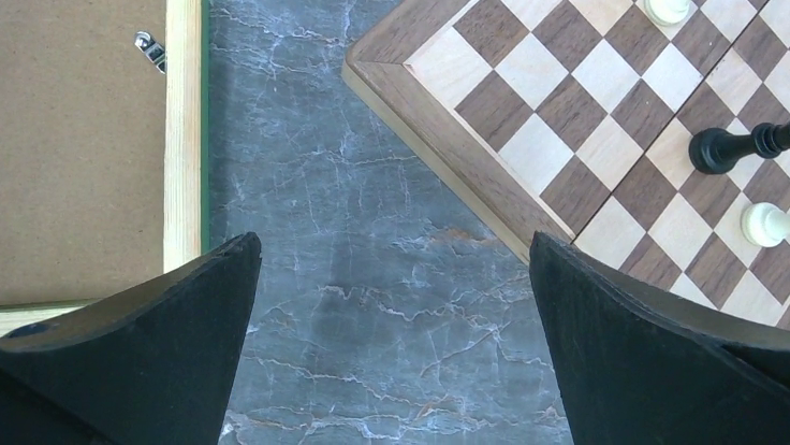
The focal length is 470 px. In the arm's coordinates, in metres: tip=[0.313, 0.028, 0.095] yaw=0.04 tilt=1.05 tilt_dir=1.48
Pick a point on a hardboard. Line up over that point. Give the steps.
Hardboard: pixel (56, 89)
Where the gripper would land: (356, 248)
Offset right in the picture ≈ -0.135 m
Offset up in the picture ≈ 0.066 m
Picture right, in the arm's axes = (cos(yaw), sin(yaw)) = (cos(0.04), sin(0.04)) = (0.999, 0.040)
Picture up, in the arm's axes = (-sin(yaw), cos(yaw)) = (-0.040, 0.999)
Move = offset right · picture right + offset up · picture up = -0.135 · (0.999, 0.040) + 0.066 · (-0.040, 0.999) = (-0.138, 0.061) m
Goal = tip + move = (0.313, 0.028) + (-0.138, 0.061) = (0.175, 0.089) m
Distance to move = √((-0.138)² + 0.061²) = 0.151 m
Already lined up (within 0.02 m)? 0.151 ≥ 0.02, so no
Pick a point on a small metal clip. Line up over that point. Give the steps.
Small metal clip: pixel (144, 42)
Where the gripper would land: (356, 248)
Offset right in the picture ≈ -0.101 m
Offset up in the picture ≈ 0.092 m
Picture right, in the arm's axes = (cos(yaw), sin(yaw)) = (cos(0.04), sin(0.04)) = (0.999, 0.040)
Picture up, in the arm's axes = (-sin(yaw), cos(yaw)) = (-0.040, 0.999)
Move = offset right · picture right + offset up · picture up = -0.101 · (0.999, 0.040) + 0.092 · (-0.040, 0.999) = (-0.105, 0.088) m
Goal = tip + move = (0.313, 0.028) + (-0.105, 0.088) = (0.208, 0.116) m
Distance to move = √((-0.105)² + 0.088²) = 0.137 m
Already lined up (within 0.02 m)? 0.137 ≥ 0.02, so no
